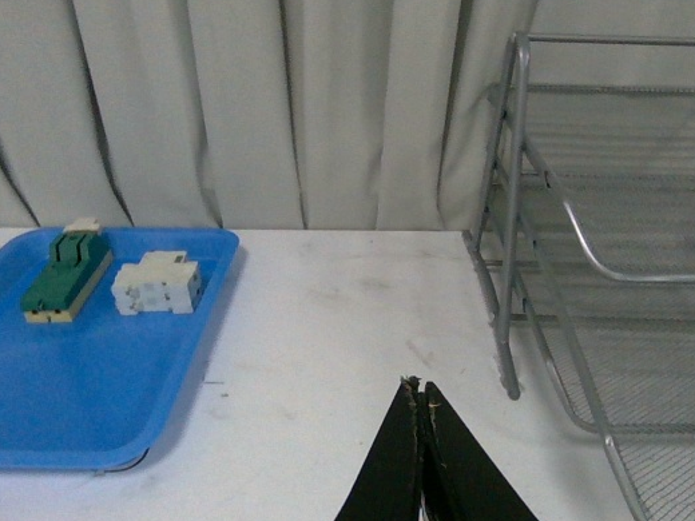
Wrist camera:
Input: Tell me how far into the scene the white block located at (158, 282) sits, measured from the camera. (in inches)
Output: 21.1
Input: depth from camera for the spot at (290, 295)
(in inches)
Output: 22.9
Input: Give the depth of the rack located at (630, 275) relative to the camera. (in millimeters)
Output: 322
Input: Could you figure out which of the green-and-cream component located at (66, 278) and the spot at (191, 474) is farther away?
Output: green-and-cream component located at (66, 278)
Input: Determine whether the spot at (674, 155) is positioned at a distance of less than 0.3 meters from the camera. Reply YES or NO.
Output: NO
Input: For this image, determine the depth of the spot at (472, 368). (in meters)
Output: 0.475
